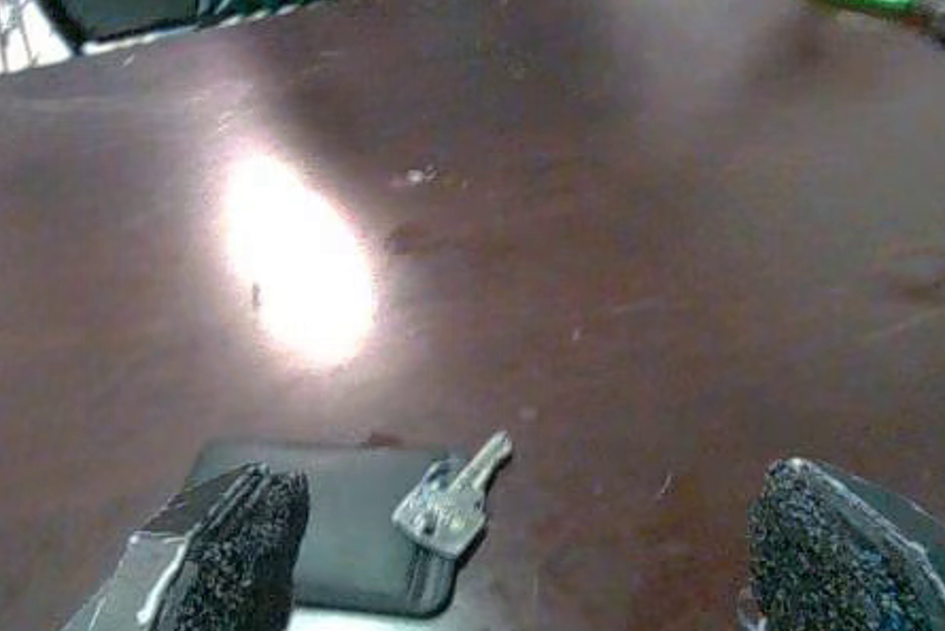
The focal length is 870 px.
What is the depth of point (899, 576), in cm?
8.0
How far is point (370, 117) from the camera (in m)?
0.50
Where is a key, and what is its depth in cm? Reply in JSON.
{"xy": [438, 517], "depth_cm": 28.7}
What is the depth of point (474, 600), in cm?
27.0
